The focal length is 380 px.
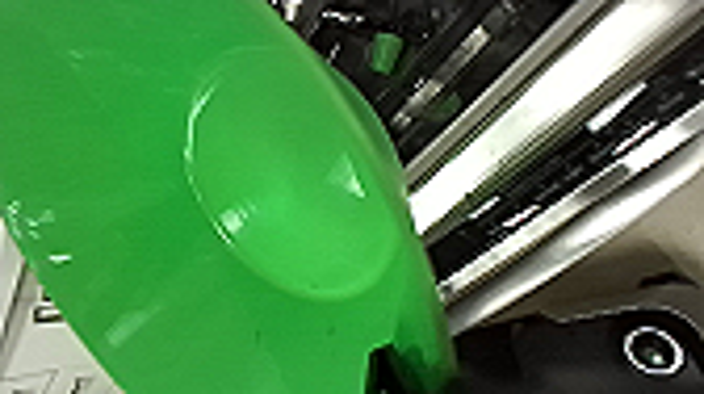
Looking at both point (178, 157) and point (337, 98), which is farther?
point (178, 157)

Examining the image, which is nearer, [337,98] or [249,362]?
[337,98]

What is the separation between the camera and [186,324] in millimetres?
186

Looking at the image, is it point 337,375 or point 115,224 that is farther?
point 115,224

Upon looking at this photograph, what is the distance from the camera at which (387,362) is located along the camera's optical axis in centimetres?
9.5

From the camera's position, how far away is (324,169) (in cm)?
15.5

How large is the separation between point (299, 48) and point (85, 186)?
0.15 m

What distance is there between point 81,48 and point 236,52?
0.07m

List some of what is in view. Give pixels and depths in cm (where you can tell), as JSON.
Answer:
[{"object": "lime green bowl", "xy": [211, 199], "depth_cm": 19.6}, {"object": "dishwasher rack", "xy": [546, 157]}]

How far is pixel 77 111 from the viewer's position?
169mm

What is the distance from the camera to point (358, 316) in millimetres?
147

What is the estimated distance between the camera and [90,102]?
0.17 m

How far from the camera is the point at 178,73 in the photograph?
0.17 meters

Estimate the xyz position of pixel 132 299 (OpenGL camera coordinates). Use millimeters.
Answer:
(-109, -51, -188)

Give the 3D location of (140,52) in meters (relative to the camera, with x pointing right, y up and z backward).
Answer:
(-0.089, 0.061, -0.160)

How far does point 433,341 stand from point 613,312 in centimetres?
66.2

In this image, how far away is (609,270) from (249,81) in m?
0.83

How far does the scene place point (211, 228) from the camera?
199mm
